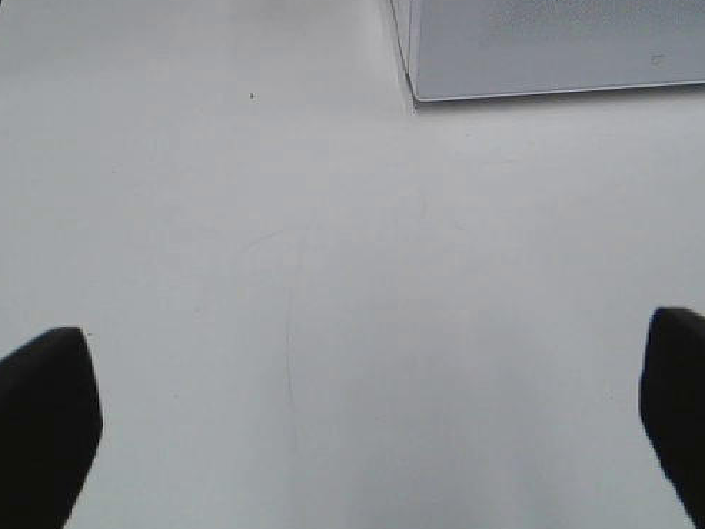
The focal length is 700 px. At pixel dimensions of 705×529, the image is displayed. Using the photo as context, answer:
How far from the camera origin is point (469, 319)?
1.354 feet

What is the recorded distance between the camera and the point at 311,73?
561 mm

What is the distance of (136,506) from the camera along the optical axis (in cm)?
35.2

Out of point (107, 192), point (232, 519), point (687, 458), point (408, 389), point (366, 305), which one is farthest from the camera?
point (107, 192)

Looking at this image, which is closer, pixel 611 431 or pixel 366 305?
pixel 611 431

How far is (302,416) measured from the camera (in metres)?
0.378

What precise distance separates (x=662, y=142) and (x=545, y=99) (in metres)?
0.090

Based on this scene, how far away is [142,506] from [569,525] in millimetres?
205

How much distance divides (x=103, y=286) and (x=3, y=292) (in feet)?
0.192

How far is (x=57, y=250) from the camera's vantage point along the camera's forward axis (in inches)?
17.88

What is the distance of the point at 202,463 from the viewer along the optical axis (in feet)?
1.195

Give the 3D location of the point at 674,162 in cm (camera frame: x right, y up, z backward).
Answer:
(22.5, 7.1, -48.7)

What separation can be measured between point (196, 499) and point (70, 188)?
0.244 m

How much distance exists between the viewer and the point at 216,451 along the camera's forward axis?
0.368 meters

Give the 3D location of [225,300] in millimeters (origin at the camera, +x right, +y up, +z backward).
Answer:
(-76, -22, -426)

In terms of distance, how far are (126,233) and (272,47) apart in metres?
0.216

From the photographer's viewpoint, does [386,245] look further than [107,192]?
No

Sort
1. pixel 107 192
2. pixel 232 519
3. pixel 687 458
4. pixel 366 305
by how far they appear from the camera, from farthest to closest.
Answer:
pixel 107 192 → pixel 366 305 → pixel 232 519 → pixel 687 458

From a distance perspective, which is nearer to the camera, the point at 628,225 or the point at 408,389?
the point at 408,389

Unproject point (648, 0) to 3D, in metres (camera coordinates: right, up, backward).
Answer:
(0.199, 0.177, -0.465)

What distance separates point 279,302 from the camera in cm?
42.4

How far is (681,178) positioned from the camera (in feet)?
1.567

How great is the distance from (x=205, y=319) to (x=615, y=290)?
245mm
